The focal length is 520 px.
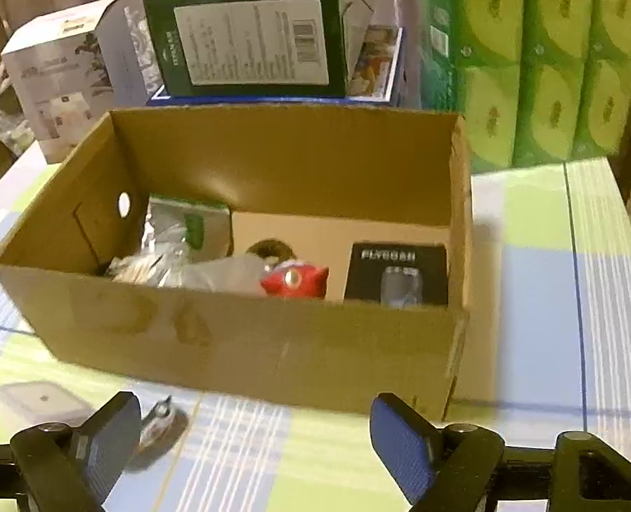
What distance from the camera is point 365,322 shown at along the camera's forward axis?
28.7 centimetres

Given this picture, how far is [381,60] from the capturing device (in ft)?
1.90

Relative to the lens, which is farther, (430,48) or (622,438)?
(430,48)

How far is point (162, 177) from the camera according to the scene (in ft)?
1.71

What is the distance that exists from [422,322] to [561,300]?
0.723 ft

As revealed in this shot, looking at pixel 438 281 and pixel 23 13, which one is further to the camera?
pixel 23 13

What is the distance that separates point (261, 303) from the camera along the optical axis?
0.29 metres

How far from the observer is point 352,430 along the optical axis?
36.4 centimetres

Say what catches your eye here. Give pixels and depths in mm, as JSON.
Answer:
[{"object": "container", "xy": [40, 399], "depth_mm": 344}, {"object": "car", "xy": [159, 424], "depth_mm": 351}]

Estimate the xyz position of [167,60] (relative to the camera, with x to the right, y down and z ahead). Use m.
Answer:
(-0.153, -0.210, 0.519)

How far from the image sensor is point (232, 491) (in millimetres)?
334

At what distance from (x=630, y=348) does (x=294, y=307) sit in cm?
30.1

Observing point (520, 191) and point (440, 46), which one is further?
point (520, 191)

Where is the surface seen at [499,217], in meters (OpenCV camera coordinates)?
(0.187, -0.040, 0.510)

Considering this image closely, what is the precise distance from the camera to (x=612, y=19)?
446 mm

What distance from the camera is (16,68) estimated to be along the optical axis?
0.54 meters

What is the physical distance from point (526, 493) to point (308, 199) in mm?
438

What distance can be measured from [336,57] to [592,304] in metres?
0.33
